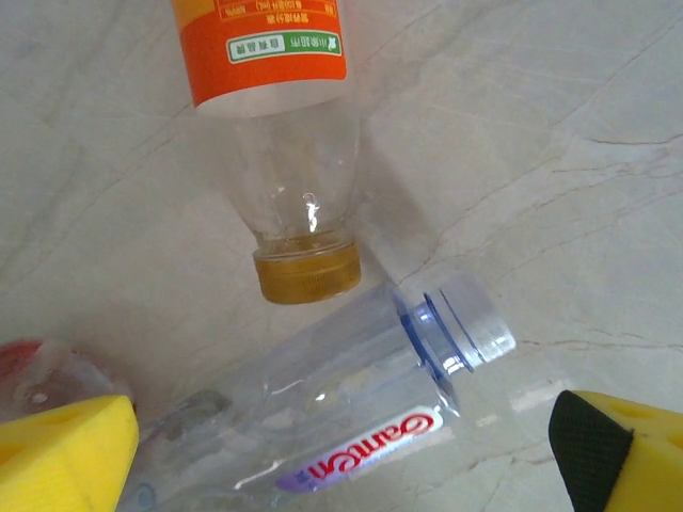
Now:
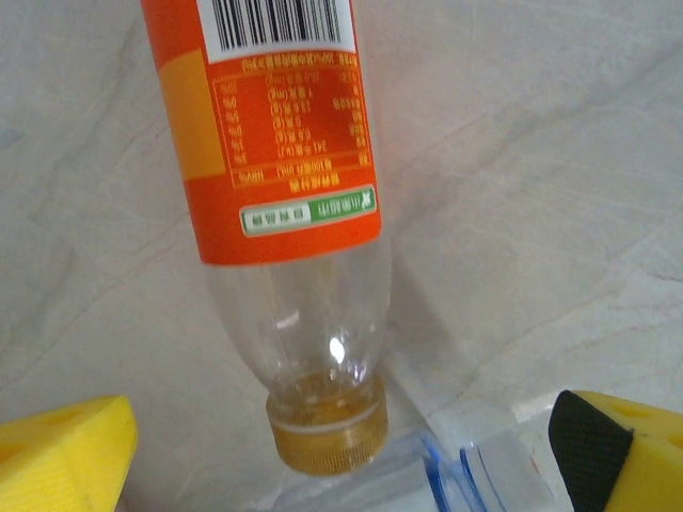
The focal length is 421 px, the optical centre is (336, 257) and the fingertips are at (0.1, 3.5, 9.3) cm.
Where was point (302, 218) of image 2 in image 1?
[277, 47]
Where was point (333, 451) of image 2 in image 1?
[309, 278]
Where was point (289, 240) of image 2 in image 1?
[268, 65]
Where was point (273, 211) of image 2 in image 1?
[254, 41]
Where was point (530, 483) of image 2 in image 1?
[485, 301]
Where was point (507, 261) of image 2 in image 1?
[464, 135]
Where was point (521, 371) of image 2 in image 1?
[480, 235]
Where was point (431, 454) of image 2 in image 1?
[401, 300]
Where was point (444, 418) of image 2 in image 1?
[414, 283]
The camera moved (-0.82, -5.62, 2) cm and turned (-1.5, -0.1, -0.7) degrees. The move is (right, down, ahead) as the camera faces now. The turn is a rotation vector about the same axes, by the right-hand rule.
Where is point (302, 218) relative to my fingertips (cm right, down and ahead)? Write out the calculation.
In image 1: (277, 47)
Lens distortion: small
With the camera's turn undone = (277, 47) rotated by (1.5, 0.1, 0.7) degrees = (280, 32)
Shift in y = 32 - 218 = -186 px
Pixels from centre = 32 - 257 = -225 px
Depth = (focal length * move down - pixels from centre * move ahead) / shift = (421 * (-5.62) - (-225) * 2) / (-186) = (-2366.02 - (-450)) / (-186) = -1916.02 / (-186) = 10.3 cm
Right of the camera = (x - centre x) * depth / focal length = (302 - 336) * 10.3 / 421 = -0.8 cm
Down from the camera = (y - centre y) * depth / focal length = (218 - 257) * 10.3 / 421 = -1.0 cm
Offset = (right, down, depth) - fingertips = (-0.8, -1.0, 10.3) - (0.1, 3.5, 9.3) = (-0.9, -4.5, 1.0) cm
Is that point where the fingertips would close? no
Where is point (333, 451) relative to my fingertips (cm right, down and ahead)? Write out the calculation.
In image 1: (309, 278)
Lens distortion: small
With the camera's turn undone = (309, 278) rotated by (1.5, 0.1, 0.7) degrees = (310, 267)
Shift in y = 267 - 451 = -184 px
Pixels from centre = 267 - 257 = 10 px
Depth = (focal length * move down - pixels from centre * move ahead) / shift = (421 * (-5.62) - 10 * 2) / (-184) = (-2366.02 - 20) / (-184) = -2386.02 / (-184) = 13.0 cm
Right of the camera = (x - centre x) * depth / focal length = (333 - 336) * 13.0 / 421 = -0.1 cm
Down from the camera = (y - centre y) * depth / focal length = (451 - 257) * 13.0 / 421 = 6.0 cm
Offset = (right, down, depth) - fingertips = (-0.1, 6.0, 13.0) - (0.1, 3.5, 9.3) = (-0.2, 2.5, 3.7) cm
Is that point where the fingertips would close? no
